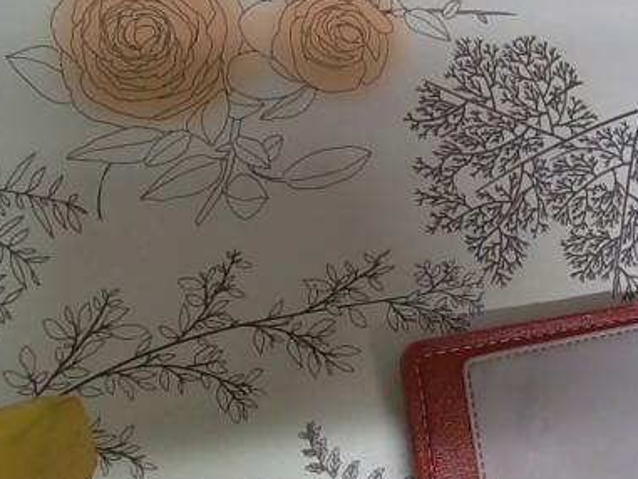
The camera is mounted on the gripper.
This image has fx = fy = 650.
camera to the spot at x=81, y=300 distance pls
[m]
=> From where the picture was taken, the spot at x=81, y=300 is about 0.141 metres away.
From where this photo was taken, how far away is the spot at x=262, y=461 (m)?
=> The spot at x=262, y=461 is at a depth of 0.143 metres.
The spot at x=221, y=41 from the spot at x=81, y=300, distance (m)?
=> The spot at x=81, y=300 lies at a distance from the spot at x=221, y=41 of about 0.063 metres.
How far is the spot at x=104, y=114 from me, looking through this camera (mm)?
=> The distance between the lens and the spot at x=104, y=114 is 143 millimetres.
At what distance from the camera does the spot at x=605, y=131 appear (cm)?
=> In this image, the depth of the spot at x=605, y=131 is roughly 15.4 centimetres.
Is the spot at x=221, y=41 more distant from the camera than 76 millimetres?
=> yes
